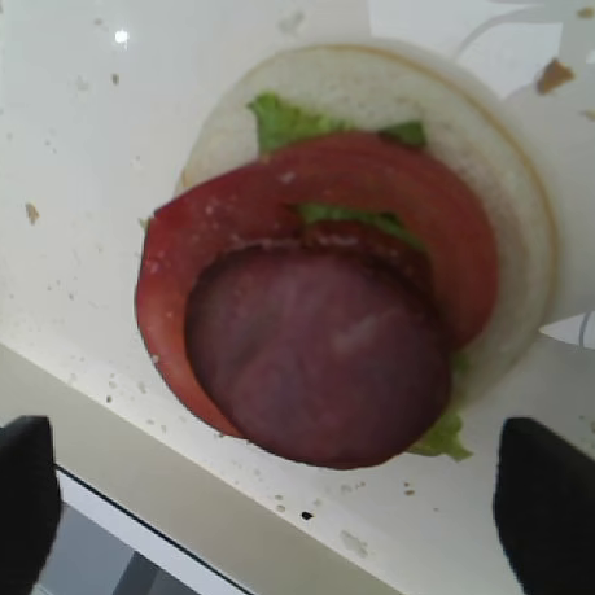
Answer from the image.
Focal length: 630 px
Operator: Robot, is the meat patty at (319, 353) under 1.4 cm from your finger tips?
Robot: No.
